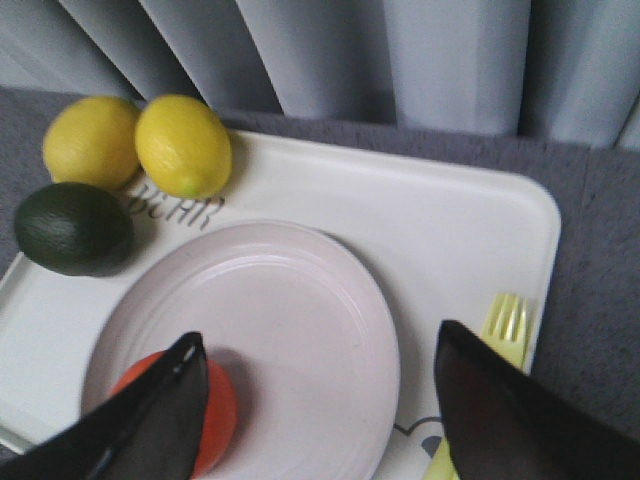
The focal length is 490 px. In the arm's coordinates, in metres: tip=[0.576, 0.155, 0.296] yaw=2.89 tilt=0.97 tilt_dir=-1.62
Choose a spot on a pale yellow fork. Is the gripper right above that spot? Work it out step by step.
Pale yellow fork: at (505, 329)
Where the gripper would land: (426, 467)
Offset right in the picture ≈ 0.053 m
Offset up in the picture ≈ 0.064 m
Picture right, in the arm's axes = (cos(yaw), sin(yaw)) = (cos(2.89), sin(2.89)) = (-0.969, 0.249)
Picture up, in the arm's axes = (-sin(yaw), cos(yaw)) = (-0.249, -0.969)
Move = offset right * picture right + offset up * picture up = 0.053 * (-0.969, 0.249) + 0.064 * (-0.249, -0.969) = (-0.067, -0.049) m
New position = tip + move = (0.576, 0.155) + (-0.067, -0.049) = (0.509, 0.106) m
Distance to move = sqrt((-0.067)^2 + (-0.049)^2) = 0.083 m
Lined up (within 0.02 m)? 0.083 >= 0.02, so no
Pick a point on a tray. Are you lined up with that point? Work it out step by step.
Tray: at (447, 235)
Where the gripper would land: (426, 467)
Offset right in the picture ≈ 0.032 m
Offset up in the picture ≈ 0.131 m
Picture right, in the arm's axes = (cos(yaw), sin(yaw)) = (cos(2.89), sin(2.89)) = (-0.969, 0.249)
Picture up, in the arm's axes = (-sin(yaw), cos(yaw)) = (-0.249, -0.969)
Move = offset right * picture right + offset up * picture up = 0.032 * (-0.969, 0.249) + 0.131 * (-0.249, -0.969) = (-0.064, -0.119) m
New position = tip + move = (0.576, 0.155) + (-0.064, -0.119) = (0.512, 0.036) m
Distance to move = sqrt((-0.064)^2 + (-0.119)^2) = 0.135 m
Lined up (within 0.02 m)? 0.135 >= 0.02, so no
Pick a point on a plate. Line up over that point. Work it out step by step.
Plate: at (285, 307)
Where the gripper would land: (426, 467)
Offset right in the picture ≈ -0.078 m
Offset up in the picture ≈ 0.097 m
Picture right, in the arm's axes = (cos(yaw), sin(yaw)) = (cos(2.89), sin(2.89)) = (-0.969, 0.249)
Picture up, in the arm's axes = (-sin(yaw), cos(yaw)) = (-0.249, -0.969)
Move = offset right * picture right + offset up * picture up = -0.078 * (-0.969, 0.249) + 0.097 * (-0.249, -0.969) = (0.051, -0.113) m
New position = tip + move = (0.576, 0.155) + (0.051, -0.113) = (0.627, 0.042) m
Distance to move = sqrt(0.051^2 + (-0.113)^2) = 0.124 m
Lined up before the move (within 0.02 m)? 0.124 >= 0.02, so no
